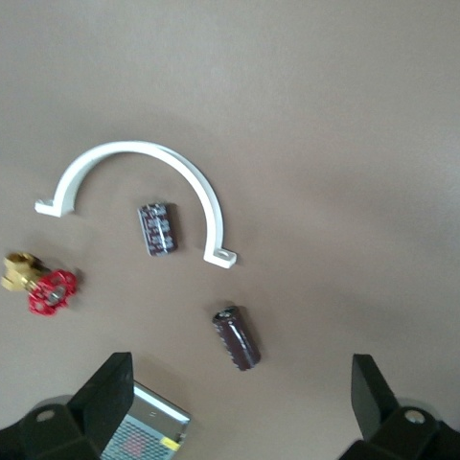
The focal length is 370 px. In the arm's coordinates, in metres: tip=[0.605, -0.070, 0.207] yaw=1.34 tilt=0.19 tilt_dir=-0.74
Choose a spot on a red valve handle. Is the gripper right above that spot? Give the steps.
Red valve handle: at (57, 287)
Where the gripper would land: (274, 243)
Gap right in the image ≈ -0.221 m
Gap up in the image ≈ -0.041 m
Image right, in the arm's axes = (cos(yaw), sin(yaw)) = (cos(1.34), sin(1.34)) = (0.229, 0.973)
Image up, in the arm's axes = (-sin(yaw), cos(yaw)) = (-0.973, 0.229)
Move = gap right · image right + gap up · image up = -0.221 · (0.229, 0.973) + (-0.041) · (-0.973, 0.229) = (-0.011, -0.224) m
New position = tip + move = (0.605, -0.070) + (-0.011, -0.224) = (0.594, -0.294) m
Distance to move = √((-0.011)² + (-0.224)²) = 0.224 m
Lined up (within 0.02 m)? 0.224 ≥ 0.02, so no
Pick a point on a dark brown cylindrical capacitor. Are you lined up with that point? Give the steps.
Dark brown cylindrical capacitor: at (229, 323)
Where the gripper would land: (274, 243)
Gap right in the image ≈ -0.046 m
Gap up in the image ≈ -0.080 m
Image right, in the arm's axes = (cos(yaw), sin(yaw)) = (cos(1.34), sin(1.34)) = (0.229, 0.973)
Image up, in the arm's axes = (-sin(yaw), cos(yaw)) = (-0.973, 0.229)
Move = gap right · image right + gap up · image up = -0.046 · (0.229, 0.973) + (-0.080) · (-0.973, 0.229) = (0.067, -0.063) m
New position = tip + move = (0.605, -0.070) + (0.067, -0.063) = (0.672, -0.133) m
Distance to move = √(0.067² + (-0.063)²) = 0.092 m
Lined up (within 0.02 m)? 0.092 ≥ 0.02, so no
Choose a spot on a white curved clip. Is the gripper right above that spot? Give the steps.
White curved clip: at (58, 206)
Where the gripper would land: (274, 243)
Gap right in the image ≈ -0.206 m
Gap up in the image ≈ 0.042 m
Image right, in the arm's axes = (cos(yaw), sin(yaw)) = (cos(1.34), sin(1.34)) = (0.229, 0.973)
Image up, in the arm's axes = (-sin(yaw), cos(yaw)) = (-0.973, 0.229)
Move = gap right · image right + gap up · image up = -0.206 · (0.229, 0.973) + 0.042 · (-0.973, 0.229) = (-0.088, -0.191) m
New position = tip + move = (0.605, -0.070) + (-0.088, -0.191) = (0.517, -0.261) m
Distance to move = √((-0.088)² + (-0.191)²) = 0.210 m
Lined up (within 0.02 m)? 0.210 ≥ 0.02, so no
